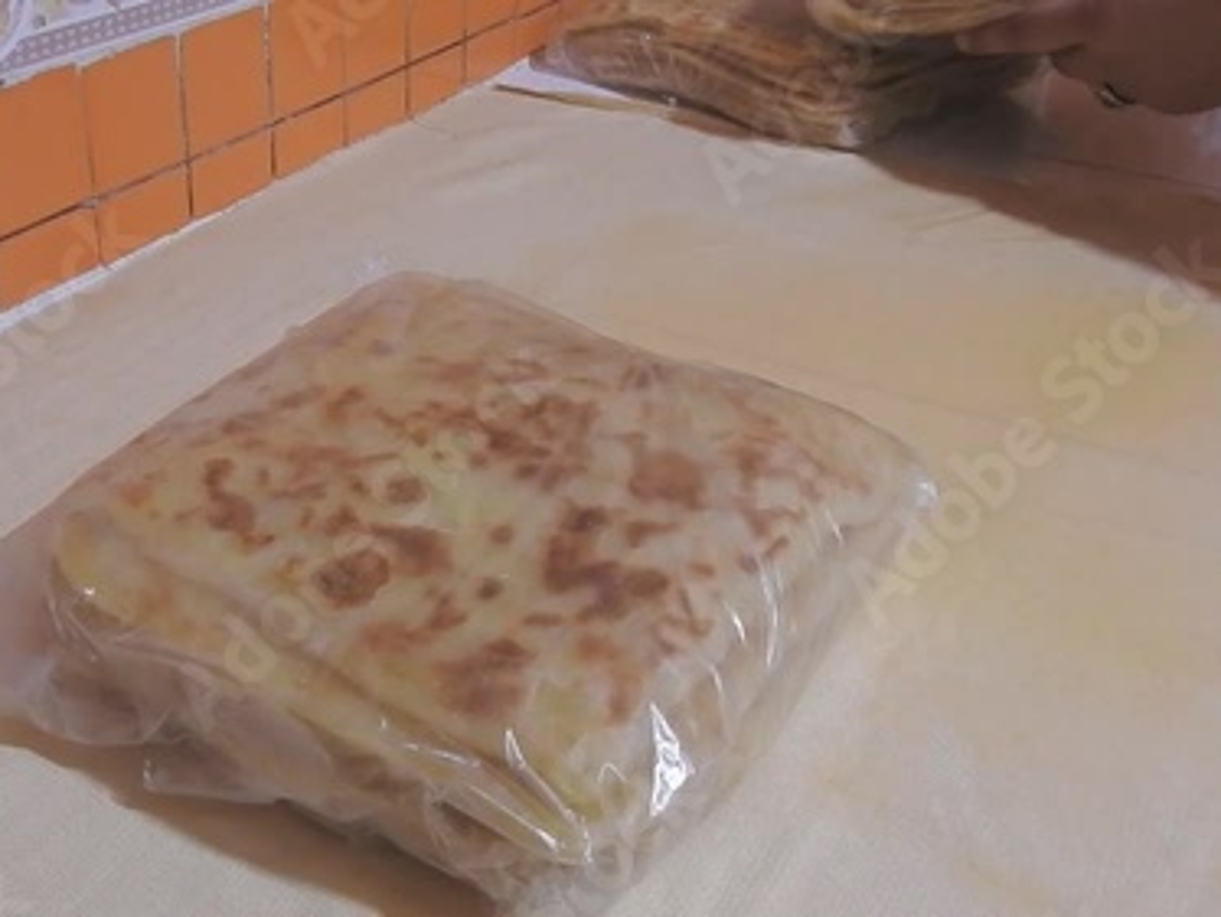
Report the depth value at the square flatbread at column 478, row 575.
79.2cm
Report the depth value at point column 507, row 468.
83.5cm
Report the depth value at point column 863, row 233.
119.4cm
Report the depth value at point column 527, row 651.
76.3cm
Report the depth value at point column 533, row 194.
124.4cm
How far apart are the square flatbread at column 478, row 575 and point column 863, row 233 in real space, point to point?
48.9cm
